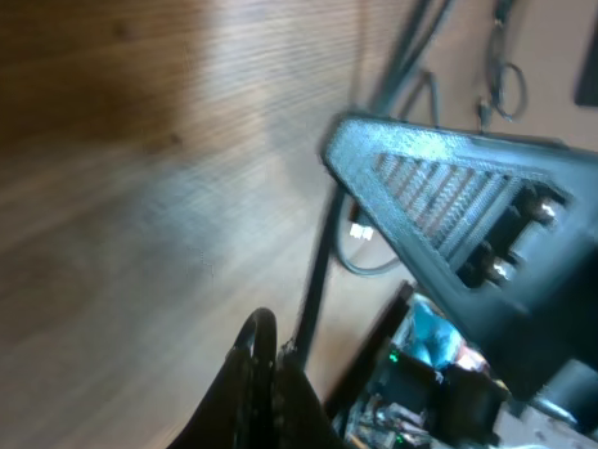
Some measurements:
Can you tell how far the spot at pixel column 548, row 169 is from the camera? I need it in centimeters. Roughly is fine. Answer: 12 cm
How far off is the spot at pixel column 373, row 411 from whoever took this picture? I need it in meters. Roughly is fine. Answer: 0.51 m
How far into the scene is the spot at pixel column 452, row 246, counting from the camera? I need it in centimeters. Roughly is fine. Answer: 13 cm
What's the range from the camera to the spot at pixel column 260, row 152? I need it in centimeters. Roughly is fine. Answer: 18 cm
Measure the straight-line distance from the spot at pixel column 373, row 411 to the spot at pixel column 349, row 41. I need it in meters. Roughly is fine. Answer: 0.43 m
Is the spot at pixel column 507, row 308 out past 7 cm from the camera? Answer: Yes
